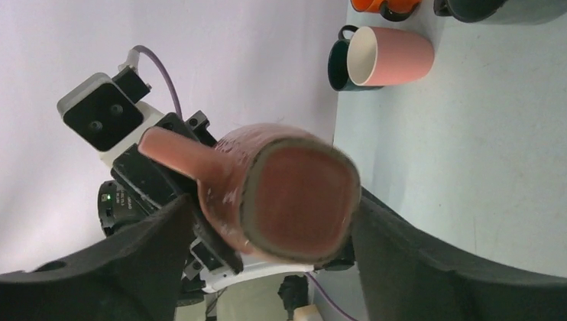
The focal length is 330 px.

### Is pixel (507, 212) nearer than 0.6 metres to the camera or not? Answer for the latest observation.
Yes

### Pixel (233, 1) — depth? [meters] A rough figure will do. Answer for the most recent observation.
0.70 metres

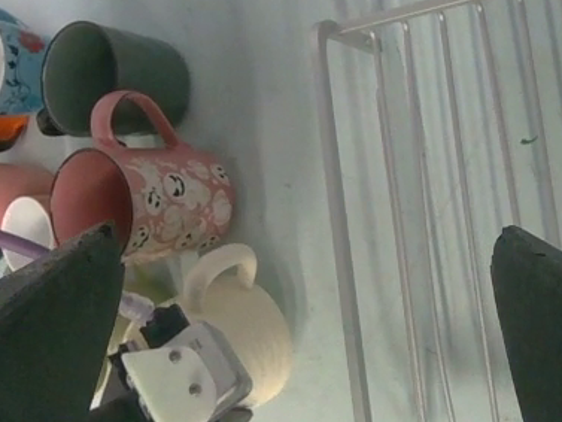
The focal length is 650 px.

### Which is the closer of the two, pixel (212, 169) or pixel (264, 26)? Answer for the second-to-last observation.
Pixel (212, 169)

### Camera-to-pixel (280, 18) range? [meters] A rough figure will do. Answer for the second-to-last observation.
0.75 metres

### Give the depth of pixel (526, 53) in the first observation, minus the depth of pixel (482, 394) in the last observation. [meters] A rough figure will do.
-0.08 metres

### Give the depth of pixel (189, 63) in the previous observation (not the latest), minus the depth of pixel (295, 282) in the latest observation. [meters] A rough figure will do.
0.21 metres

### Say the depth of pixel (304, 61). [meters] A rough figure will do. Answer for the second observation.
0.49 metres

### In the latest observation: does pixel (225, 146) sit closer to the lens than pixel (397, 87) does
No

